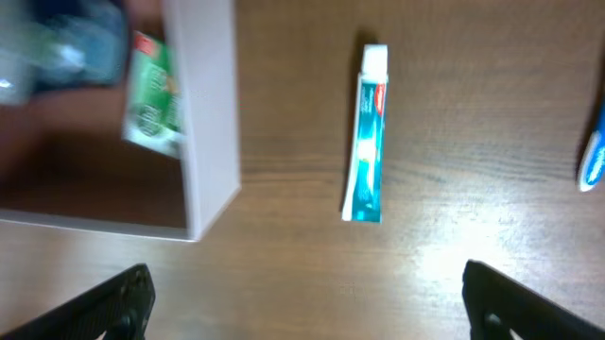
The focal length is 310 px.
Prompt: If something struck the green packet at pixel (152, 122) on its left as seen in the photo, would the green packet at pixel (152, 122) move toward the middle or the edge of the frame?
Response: the middle

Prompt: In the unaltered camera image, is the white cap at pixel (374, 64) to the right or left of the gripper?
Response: right

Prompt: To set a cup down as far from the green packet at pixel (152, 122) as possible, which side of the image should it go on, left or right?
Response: right

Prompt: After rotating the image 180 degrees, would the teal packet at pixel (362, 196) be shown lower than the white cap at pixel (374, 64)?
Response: no

